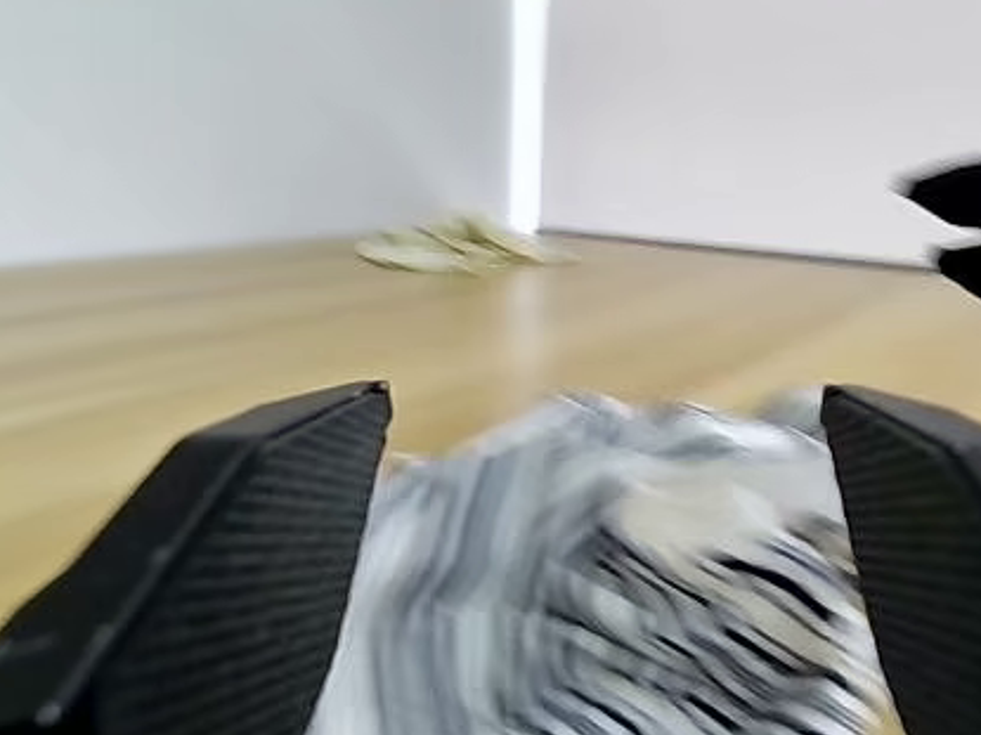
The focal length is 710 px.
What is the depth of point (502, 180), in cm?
107.5
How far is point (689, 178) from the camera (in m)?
1.05
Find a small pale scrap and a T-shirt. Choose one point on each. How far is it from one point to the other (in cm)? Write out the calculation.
Small pale scrap: pixel (452, 249), depth ≈ 87.8 cm
T-shirt: pixel (608, 603), depth ≈ 20.5 cm
Offset across the image ≈ 24.2 cm
Depth offset = 87.8 - 20.5 = 67.3 cm
Distance = √(offset across the image² + depth offset²) = √(24.2² + 67.3²) = 71.5 cm
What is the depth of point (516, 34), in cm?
103.4
